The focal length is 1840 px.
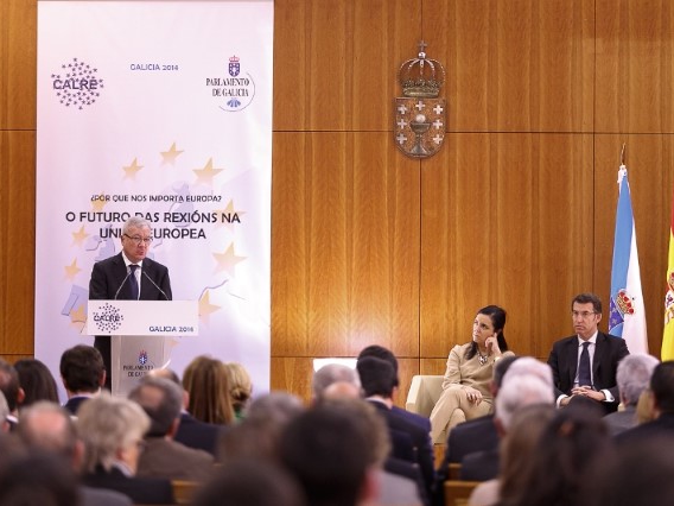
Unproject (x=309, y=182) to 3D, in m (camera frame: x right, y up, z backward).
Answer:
(-0.23, 0.59, -15.28)

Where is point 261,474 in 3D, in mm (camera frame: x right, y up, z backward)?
(-120, -354, -2938)

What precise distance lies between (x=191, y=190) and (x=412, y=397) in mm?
2750

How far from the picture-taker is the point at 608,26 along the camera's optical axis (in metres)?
15.2

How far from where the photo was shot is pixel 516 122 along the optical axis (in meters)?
15.2

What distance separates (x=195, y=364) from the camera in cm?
903

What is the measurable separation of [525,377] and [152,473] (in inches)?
58.5

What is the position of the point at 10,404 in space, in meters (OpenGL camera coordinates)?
(-1.62, -0.75, -9.12)

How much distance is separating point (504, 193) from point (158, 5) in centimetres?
326

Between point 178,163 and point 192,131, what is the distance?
11.4 inches

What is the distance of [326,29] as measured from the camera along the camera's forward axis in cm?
1528

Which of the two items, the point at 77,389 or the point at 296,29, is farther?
the point at 296,29

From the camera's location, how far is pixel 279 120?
15.3m

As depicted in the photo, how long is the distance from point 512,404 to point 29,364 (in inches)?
137

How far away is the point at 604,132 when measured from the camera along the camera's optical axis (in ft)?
49.9

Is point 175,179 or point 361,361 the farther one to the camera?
point 175,179

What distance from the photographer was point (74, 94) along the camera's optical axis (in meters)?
15.1

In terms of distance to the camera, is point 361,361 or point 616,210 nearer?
point 361,361

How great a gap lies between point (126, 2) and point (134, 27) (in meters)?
0.23

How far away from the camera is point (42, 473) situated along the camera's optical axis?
3408 mm

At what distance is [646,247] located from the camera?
15.2 m
